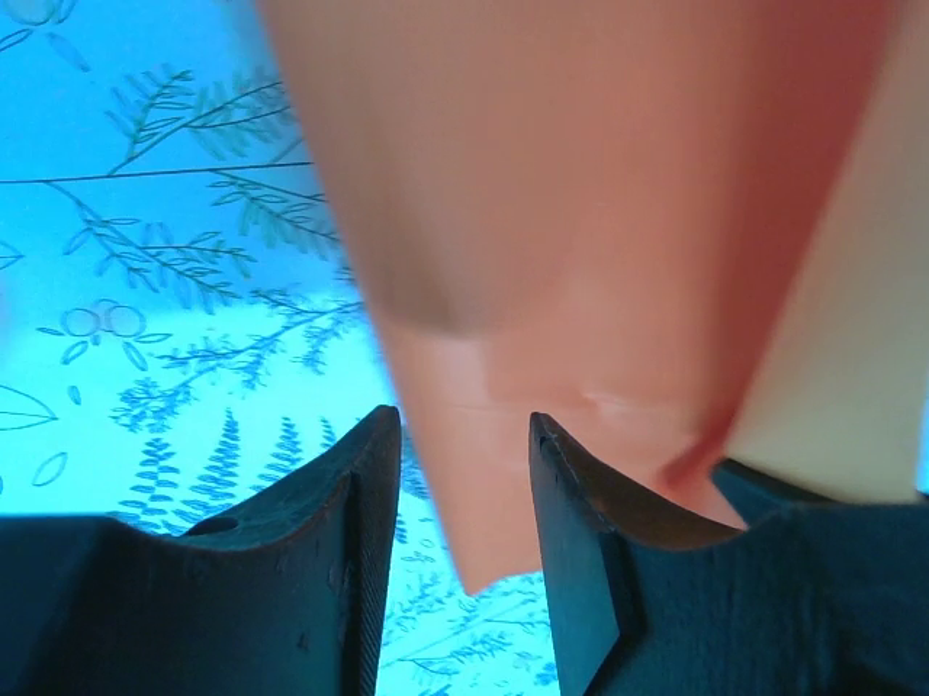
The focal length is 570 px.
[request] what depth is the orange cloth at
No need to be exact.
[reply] 8 in or so.
